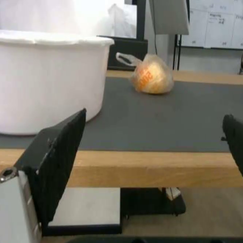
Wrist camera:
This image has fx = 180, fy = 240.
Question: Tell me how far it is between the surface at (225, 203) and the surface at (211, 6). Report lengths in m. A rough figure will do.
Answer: about 2.27 m

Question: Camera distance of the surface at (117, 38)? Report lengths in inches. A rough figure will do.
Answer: about 27 in

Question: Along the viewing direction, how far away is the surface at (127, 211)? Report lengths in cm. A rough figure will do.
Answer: about 114 cm

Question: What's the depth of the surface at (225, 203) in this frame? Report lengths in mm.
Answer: about 1291 mm

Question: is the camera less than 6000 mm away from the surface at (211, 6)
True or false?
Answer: true

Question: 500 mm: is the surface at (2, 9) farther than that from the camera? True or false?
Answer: true

